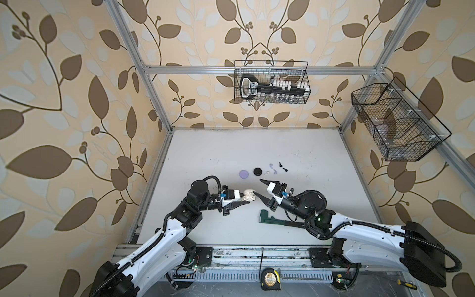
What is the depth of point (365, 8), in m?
0.747
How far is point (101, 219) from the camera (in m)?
0.705
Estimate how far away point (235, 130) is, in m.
1.221
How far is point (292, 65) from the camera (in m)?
0.924
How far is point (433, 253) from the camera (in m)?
0.438
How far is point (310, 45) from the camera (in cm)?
85.6
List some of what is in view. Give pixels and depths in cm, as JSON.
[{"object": "black socket set holder", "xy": [276, 90], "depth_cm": 84.4}, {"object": "yellow black tape measure", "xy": [271, 278], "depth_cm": 67.8}, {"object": "black round charging case", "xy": [257, 171], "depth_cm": 100.6}, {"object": "purple round charging case", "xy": [243, 174], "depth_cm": 100.4}, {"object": "purple earbud", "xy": [271, 164], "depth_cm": 104.2}]
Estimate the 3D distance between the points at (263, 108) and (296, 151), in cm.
34.0
